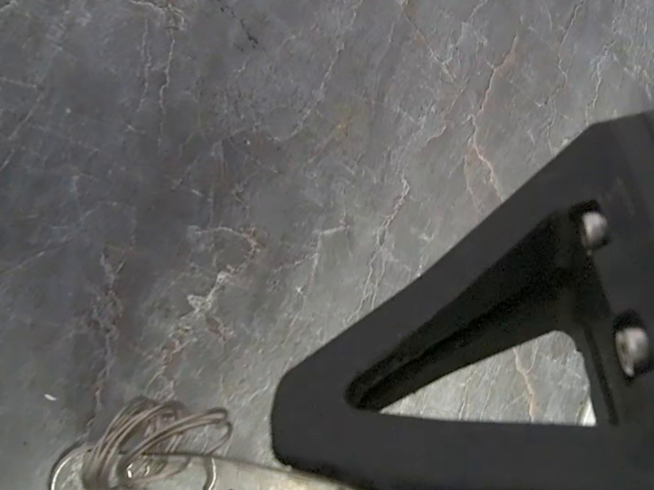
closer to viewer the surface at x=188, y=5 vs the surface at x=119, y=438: the surface at x=119, y=438
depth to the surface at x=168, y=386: 0.24m
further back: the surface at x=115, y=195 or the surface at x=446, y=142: the surface at x=446, y=142
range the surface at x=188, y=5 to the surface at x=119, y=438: 0.16m
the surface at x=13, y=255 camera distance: 0.23m
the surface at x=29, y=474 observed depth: 0.22m
